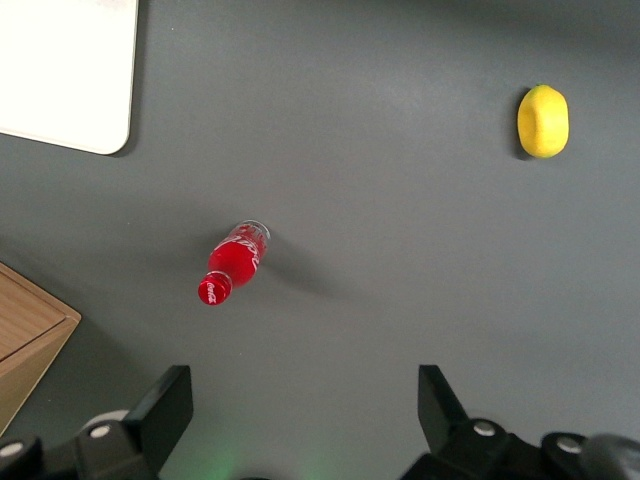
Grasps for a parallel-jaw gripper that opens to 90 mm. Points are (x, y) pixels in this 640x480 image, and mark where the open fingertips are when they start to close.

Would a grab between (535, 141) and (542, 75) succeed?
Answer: No

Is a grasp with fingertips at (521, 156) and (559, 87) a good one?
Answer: Yes

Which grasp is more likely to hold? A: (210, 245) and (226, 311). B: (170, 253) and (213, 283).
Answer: A

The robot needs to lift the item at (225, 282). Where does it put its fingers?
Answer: [[200, 265], [242, 293]]

